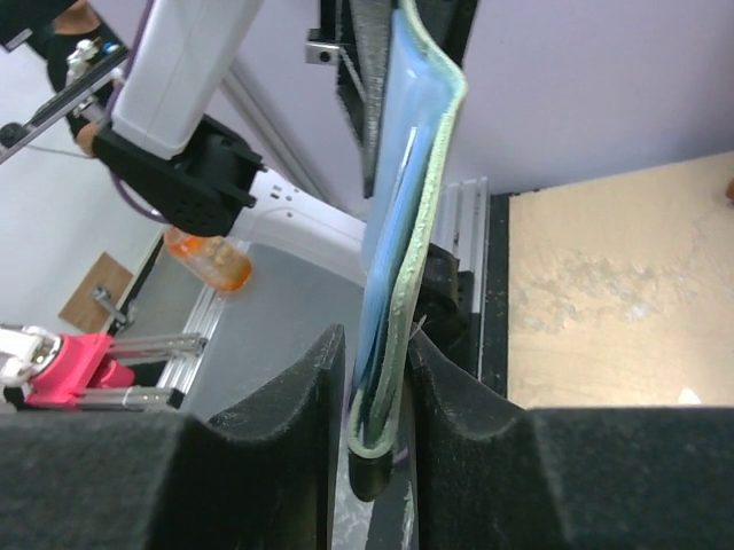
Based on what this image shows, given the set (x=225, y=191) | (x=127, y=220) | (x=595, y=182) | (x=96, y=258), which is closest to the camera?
(x=225, y=191)

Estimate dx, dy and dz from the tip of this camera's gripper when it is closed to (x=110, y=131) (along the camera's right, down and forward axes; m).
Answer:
(-0.204, -0.132, 0.196)

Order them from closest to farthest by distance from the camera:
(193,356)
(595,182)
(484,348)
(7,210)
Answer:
(484,348), (595,182), (193,356), (7,210)

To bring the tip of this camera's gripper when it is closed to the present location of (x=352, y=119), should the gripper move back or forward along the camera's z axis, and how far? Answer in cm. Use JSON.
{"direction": "forward", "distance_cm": 6.4}

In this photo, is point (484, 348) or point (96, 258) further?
point (96, 258)

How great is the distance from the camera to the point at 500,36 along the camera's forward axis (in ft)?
1.85

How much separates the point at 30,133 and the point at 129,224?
1.94m

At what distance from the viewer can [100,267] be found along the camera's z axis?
2.55 meters

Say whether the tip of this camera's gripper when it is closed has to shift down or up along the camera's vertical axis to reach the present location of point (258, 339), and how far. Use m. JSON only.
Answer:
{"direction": "down", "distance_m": 0.085}

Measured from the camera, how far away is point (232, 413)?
0.08 meters

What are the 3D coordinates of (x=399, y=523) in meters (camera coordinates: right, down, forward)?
(0.028, 0.267, 0.493)

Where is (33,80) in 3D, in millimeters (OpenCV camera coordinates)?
(-1770, -1041, 2311)

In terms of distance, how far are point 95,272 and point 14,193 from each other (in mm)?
541

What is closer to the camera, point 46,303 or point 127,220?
point 46,303

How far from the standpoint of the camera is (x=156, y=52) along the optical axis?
0.30 m

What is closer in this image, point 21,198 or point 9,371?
point 9,371

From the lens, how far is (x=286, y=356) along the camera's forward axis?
0.72m

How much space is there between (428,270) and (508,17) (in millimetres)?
331

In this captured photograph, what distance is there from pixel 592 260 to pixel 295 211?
0.39 m

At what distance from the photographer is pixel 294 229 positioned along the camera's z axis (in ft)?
1.44

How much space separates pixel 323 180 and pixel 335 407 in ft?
2.44

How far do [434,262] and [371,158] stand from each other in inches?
13.15

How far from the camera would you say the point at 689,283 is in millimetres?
511

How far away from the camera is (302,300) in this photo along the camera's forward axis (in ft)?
2.57

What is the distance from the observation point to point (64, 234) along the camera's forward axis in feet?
7.86

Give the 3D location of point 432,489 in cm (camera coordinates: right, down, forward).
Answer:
(0.9, 3.1, 6.6)

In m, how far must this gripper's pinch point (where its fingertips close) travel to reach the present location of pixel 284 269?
0.73
